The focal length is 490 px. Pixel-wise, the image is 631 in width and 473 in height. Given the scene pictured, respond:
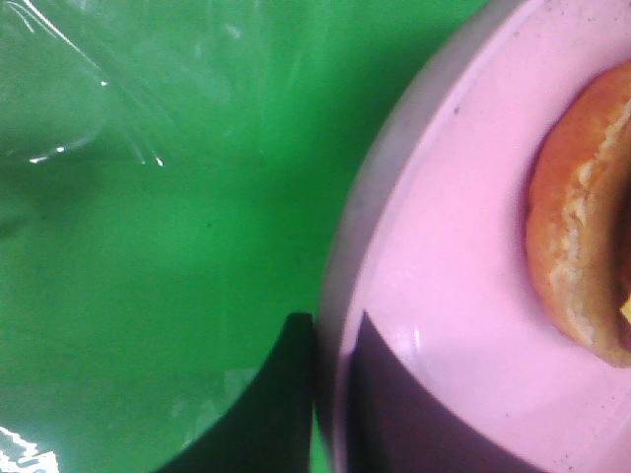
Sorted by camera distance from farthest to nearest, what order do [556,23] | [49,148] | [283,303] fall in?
[283,303] > [49,148] > [556,23]

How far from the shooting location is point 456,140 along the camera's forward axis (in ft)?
0.397

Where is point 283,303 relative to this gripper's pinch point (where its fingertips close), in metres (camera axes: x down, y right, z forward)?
(0.002, -0.013, 0.077)

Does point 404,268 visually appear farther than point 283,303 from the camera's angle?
No

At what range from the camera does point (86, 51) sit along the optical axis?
14.2cm

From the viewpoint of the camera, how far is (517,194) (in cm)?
14.4

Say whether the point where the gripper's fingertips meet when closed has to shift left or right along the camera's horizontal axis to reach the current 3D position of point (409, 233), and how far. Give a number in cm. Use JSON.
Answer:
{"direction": "right", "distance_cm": 2.3}

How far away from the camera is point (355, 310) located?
3.79 inches

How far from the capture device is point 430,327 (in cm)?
13.4

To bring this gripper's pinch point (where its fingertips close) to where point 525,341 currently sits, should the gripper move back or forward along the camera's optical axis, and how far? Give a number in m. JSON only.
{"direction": "forward", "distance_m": 0.037}

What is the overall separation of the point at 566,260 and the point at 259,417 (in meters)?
0.106

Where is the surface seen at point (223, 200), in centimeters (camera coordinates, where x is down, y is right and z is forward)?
(-0.7, -3.3, 17.4)

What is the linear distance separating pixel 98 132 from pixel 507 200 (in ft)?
0.403

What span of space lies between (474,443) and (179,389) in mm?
143

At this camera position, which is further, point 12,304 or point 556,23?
point 12,304

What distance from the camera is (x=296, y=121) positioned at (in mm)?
178

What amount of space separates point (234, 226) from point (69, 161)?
57mm

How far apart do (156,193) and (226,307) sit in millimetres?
51

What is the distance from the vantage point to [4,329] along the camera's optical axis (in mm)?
154

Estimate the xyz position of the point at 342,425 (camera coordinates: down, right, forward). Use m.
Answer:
(0.041, 0.005, 0.098)

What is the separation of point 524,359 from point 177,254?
11.9cm

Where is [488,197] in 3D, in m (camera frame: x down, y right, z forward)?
(-0.006, 0.047, 0.136)

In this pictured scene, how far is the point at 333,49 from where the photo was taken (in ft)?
0.578

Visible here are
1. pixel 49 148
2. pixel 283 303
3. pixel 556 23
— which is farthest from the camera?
pixel 283 303

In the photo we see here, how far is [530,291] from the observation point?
155 mm

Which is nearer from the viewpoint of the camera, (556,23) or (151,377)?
(556,23)

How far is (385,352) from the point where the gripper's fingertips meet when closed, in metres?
0.027
